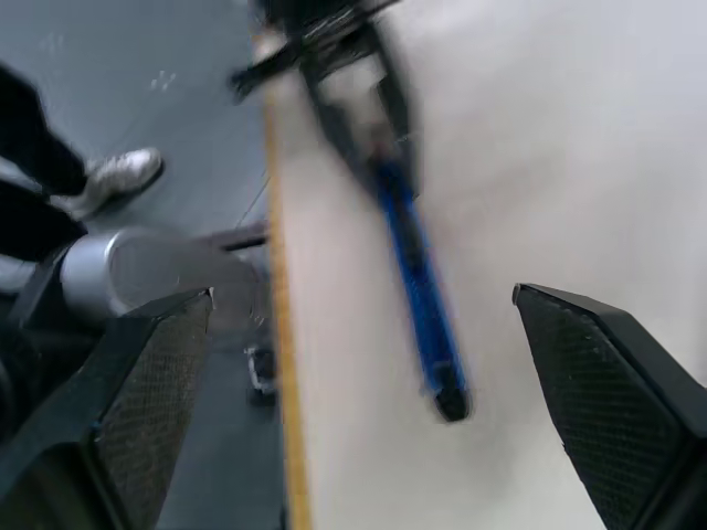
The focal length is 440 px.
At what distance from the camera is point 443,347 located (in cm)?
16.4

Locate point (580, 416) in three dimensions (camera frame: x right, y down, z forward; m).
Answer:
(0.041, 0.027, 0.076)

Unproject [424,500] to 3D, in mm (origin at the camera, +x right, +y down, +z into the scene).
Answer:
(27, 83, 152)

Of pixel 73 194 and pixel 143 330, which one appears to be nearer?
pixel 143 330

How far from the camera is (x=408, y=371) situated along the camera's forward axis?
168mm

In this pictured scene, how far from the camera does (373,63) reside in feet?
0.703

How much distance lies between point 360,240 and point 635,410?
0.138 m

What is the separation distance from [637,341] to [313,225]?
0.147m

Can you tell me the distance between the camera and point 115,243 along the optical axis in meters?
0.330

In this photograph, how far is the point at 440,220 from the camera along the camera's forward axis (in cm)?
18.9

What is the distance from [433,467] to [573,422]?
0.289ft

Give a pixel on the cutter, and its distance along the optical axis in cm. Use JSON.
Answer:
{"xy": [420, 287], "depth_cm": 17.5}

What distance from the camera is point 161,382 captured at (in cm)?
7.2

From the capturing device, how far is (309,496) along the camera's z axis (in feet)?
0.526

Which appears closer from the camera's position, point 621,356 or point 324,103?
point 621,356

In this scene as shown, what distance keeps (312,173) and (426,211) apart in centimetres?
5.7

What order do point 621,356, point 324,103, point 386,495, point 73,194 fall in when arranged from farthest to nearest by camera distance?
point 73,194, point 324,103, point 386,495, point 621,356

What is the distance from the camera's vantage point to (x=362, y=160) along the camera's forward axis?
0.197m
